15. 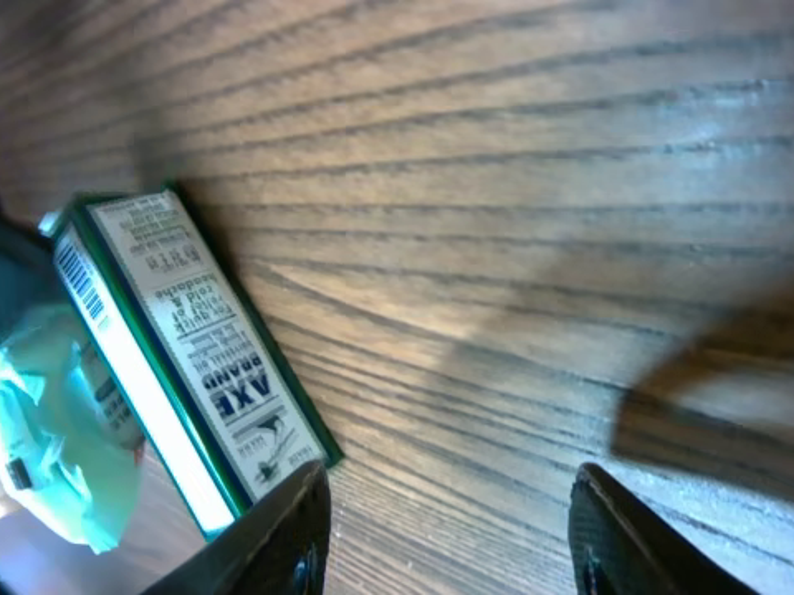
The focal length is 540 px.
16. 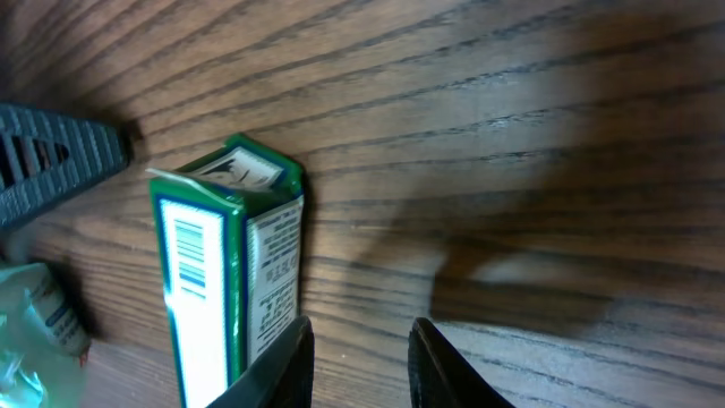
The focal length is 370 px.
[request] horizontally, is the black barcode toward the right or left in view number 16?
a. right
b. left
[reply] b. left
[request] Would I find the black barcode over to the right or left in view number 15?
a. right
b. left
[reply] b. left
